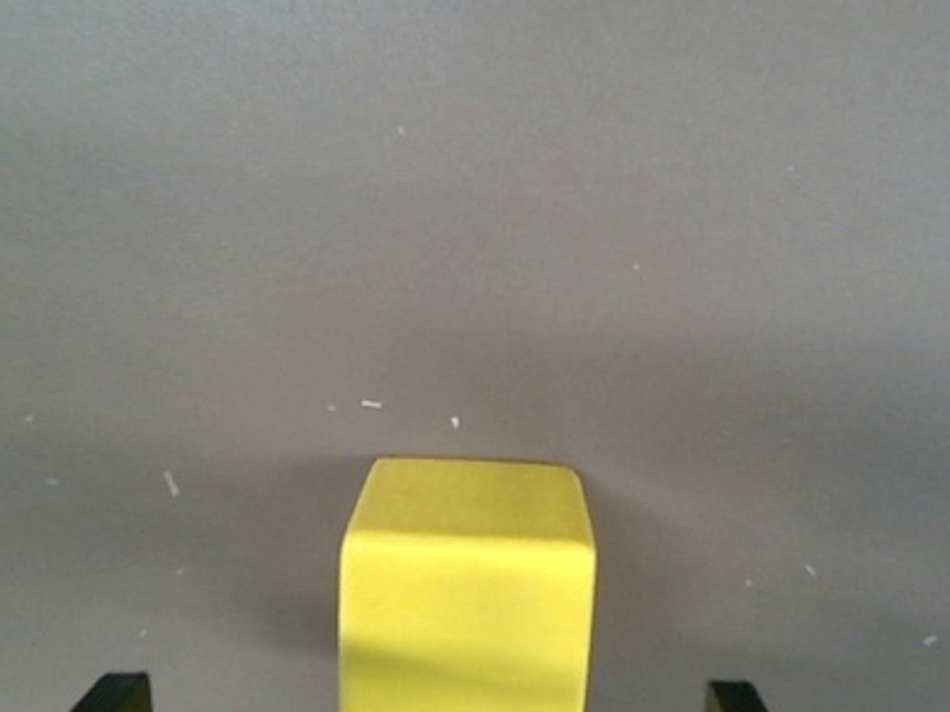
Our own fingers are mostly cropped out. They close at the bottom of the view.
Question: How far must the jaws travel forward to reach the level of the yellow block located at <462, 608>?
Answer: 0.9 inches forward.

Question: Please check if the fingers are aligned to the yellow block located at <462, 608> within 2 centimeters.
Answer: yes

